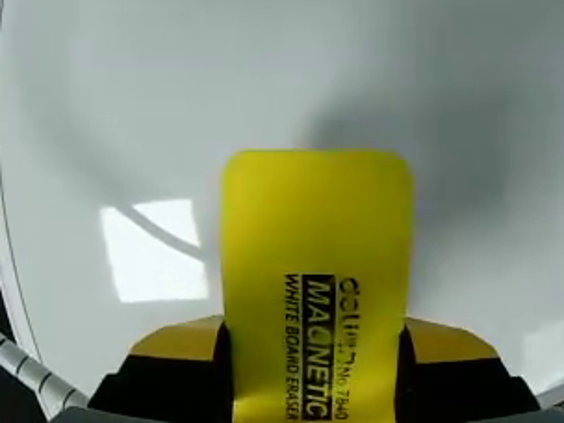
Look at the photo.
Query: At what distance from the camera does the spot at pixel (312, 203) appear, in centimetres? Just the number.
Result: 9.1
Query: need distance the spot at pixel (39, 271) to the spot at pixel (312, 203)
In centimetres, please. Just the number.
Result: 18.0
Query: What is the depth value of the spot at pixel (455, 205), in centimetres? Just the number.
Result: 18.0
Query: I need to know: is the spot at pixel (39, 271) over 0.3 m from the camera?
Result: no
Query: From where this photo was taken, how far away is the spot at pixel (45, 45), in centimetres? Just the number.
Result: 17.2
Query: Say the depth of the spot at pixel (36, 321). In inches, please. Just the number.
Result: 7.7
